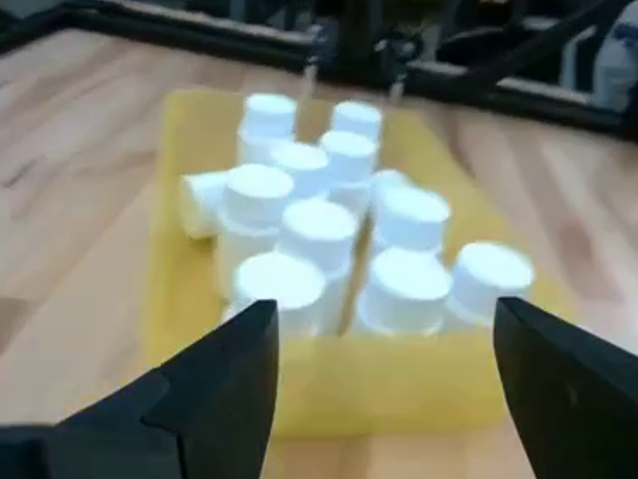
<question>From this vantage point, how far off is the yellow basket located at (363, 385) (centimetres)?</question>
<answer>Its depth is about 22.9 cm.</answer>
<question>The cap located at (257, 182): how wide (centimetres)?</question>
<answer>Roughly 3.2 cm.</answer>
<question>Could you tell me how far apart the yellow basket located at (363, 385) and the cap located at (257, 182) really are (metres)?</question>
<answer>About 0.117 m apart.</answer>
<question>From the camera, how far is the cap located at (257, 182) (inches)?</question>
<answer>Roughly 11.2 in.</answer>
